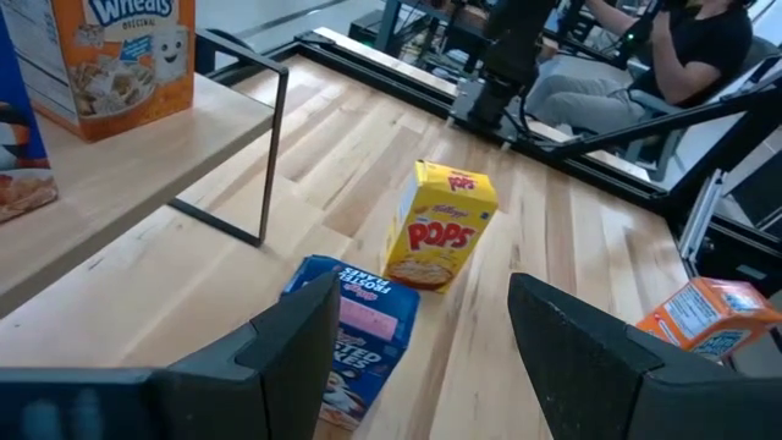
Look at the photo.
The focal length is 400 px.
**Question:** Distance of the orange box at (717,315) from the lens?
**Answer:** 326 mm.

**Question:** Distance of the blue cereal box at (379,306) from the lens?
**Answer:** 215 mm.

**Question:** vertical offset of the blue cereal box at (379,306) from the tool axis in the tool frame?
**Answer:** 60 mm down.

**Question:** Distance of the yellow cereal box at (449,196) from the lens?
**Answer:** 328 mm.

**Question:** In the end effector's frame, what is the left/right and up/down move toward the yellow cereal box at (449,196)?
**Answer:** 35 mm to the right; 36 mm down.

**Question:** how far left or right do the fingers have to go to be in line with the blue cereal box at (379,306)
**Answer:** 18 mm to the left.

